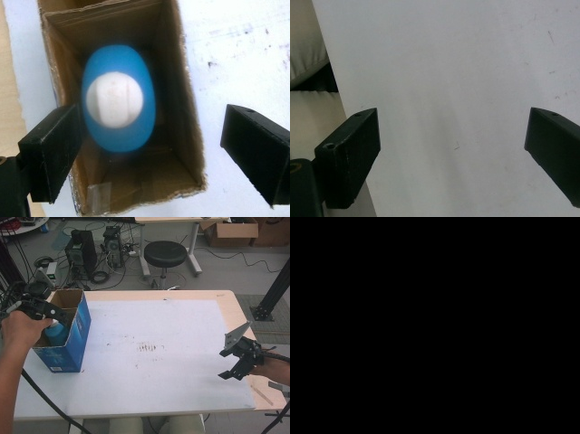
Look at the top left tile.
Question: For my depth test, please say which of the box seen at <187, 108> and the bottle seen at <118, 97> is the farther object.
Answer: box

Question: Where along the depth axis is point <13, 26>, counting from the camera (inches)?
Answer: 11.9

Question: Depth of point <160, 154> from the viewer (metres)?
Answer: 0.272

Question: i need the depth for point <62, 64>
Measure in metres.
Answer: 0.156

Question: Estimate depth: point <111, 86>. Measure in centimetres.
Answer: 10.5

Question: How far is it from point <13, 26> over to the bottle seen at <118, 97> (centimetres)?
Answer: 30.8

